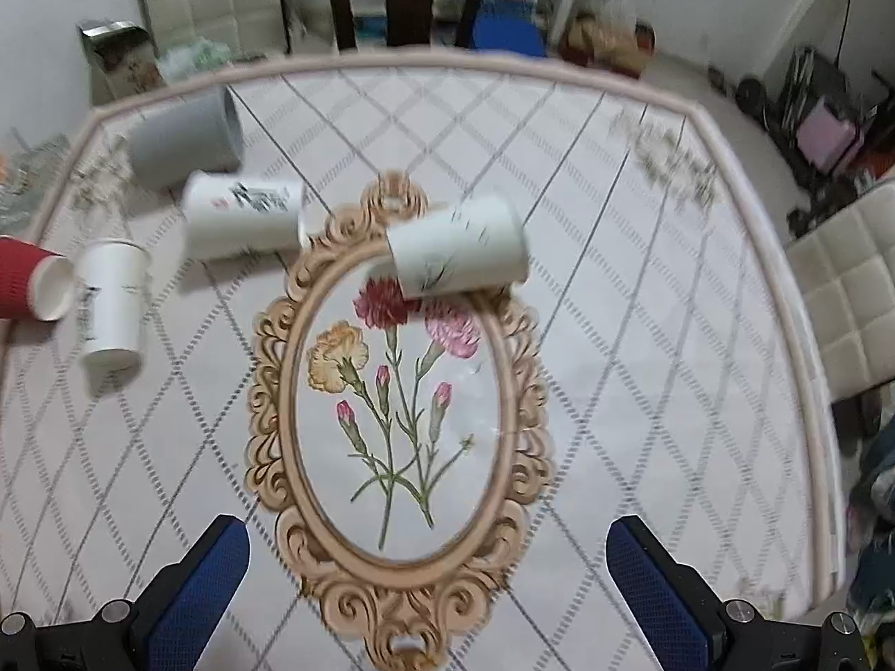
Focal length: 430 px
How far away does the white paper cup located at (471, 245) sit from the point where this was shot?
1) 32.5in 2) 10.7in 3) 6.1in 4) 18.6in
2)
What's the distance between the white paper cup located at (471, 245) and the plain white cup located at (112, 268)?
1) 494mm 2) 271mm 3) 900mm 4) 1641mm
2)
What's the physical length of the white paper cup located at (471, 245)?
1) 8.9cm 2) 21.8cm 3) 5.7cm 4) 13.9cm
1)
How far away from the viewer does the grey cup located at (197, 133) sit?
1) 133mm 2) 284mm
2)
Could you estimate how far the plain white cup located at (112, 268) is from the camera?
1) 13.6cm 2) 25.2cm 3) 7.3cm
2)
